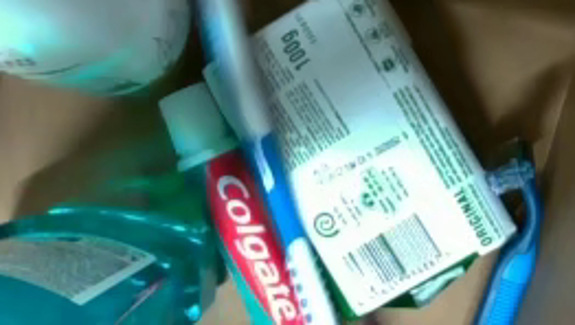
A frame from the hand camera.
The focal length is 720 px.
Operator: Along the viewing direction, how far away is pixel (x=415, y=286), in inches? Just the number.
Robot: 7.9
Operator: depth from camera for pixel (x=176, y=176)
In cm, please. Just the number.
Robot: 22.7
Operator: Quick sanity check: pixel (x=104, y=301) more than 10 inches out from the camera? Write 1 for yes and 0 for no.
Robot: 0
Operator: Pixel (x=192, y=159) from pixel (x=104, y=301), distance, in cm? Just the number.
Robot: 6.1
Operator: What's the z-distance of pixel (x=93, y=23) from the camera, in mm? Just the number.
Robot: 140
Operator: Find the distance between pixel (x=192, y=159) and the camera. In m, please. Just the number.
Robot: 0.200
